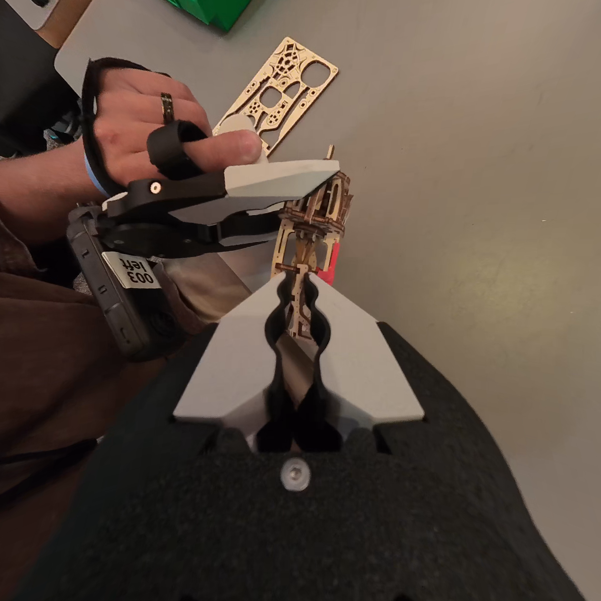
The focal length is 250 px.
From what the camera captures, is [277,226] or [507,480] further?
[277,226]

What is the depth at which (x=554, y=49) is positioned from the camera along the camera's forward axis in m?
0.22

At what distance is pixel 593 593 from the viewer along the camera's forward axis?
0.599 ft

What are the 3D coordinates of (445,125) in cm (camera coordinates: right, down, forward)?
(14.2, -17.0, 24.5)

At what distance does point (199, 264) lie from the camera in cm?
34.1

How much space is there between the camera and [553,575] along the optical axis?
0.135 ft

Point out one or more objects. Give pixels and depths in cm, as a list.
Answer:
- grey table (455, 162): 24.0 cm
- thin pale wooden strip (297, 302): 16.0 cm

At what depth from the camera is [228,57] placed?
1.092 ft

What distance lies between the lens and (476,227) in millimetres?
229

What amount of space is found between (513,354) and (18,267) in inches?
18.17

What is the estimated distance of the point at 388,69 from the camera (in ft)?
0.88

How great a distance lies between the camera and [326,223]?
0.15 metres

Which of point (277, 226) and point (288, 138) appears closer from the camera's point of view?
point (277, 226)

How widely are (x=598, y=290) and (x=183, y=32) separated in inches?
22.59

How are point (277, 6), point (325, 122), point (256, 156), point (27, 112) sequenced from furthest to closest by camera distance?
1. point (27, 112)
2. point (277, 6)
3. point (325, 122)
4. point (256, 156)

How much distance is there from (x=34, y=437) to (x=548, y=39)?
1.737 feet

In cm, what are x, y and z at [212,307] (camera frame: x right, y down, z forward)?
(-11.5, 1.0, 32.8)

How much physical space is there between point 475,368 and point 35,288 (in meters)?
0.40
